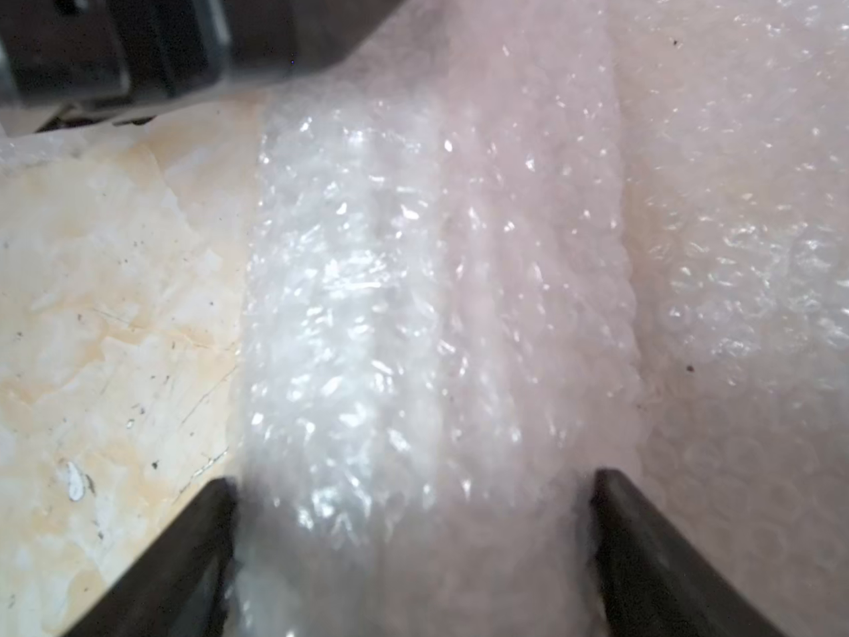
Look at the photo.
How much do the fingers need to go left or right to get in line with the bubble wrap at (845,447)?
right 11.8 cm
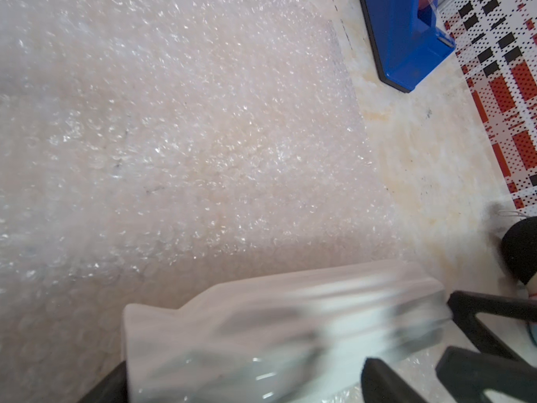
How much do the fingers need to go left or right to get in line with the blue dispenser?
right 18.7 cm
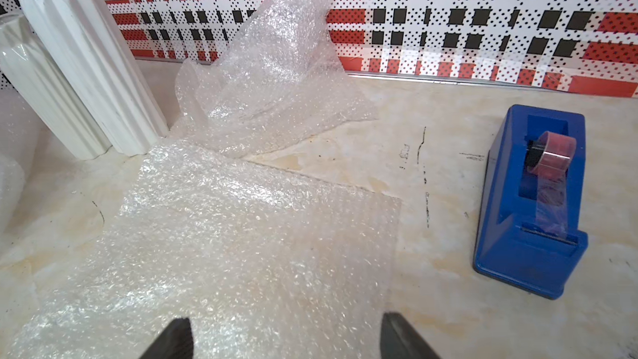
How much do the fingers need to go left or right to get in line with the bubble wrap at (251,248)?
left 3.5 cm
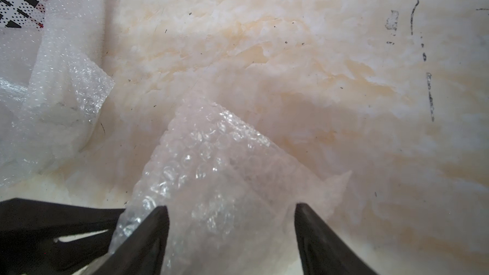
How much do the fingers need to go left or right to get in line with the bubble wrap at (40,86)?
left 26.1 cm
